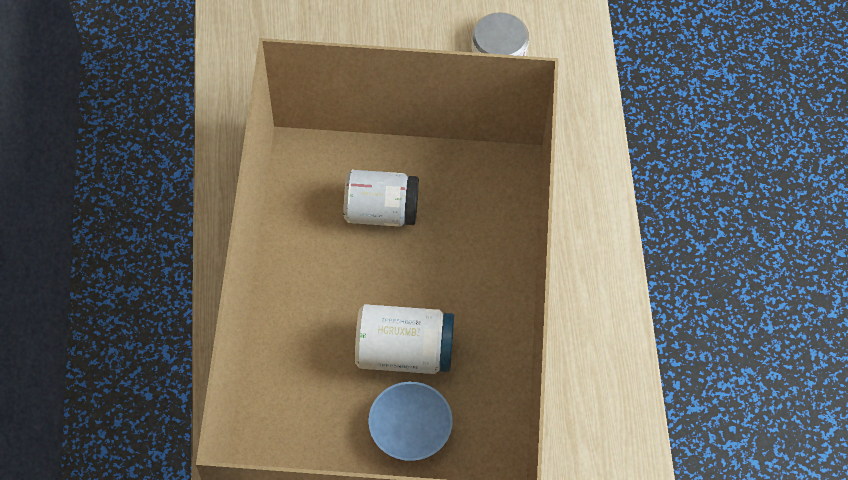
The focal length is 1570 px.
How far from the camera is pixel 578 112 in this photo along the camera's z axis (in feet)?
7.585

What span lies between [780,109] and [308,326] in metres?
1.473

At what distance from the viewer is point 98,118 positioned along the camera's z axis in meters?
3.221

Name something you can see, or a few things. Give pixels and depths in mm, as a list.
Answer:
- jar (404, 339): 2048 mm
- can (500, 35): 2331 mm

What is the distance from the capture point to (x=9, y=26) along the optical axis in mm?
2621

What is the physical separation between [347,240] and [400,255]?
0.256ft

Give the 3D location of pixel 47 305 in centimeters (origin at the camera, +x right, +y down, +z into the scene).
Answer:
(-67.5, 11.7, 282.1)

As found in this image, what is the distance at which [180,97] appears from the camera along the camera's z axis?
3.246 metres

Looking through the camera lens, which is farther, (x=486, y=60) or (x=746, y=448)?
(x=746, y=448)

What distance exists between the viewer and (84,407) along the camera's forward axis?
2.929 m

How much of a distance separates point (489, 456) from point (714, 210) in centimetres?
123.2

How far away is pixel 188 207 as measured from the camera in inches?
123.11

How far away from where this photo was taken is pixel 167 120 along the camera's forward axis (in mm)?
3220

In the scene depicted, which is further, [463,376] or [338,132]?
[338,132]

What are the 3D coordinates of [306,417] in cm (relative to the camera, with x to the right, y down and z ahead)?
(-15.6, 23.5, 208.3)

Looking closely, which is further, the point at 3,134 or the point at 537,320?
the point at 3,134

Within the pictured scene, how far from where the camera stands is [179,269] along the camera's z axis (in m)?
3.063

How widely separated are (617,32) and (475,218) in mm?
1229
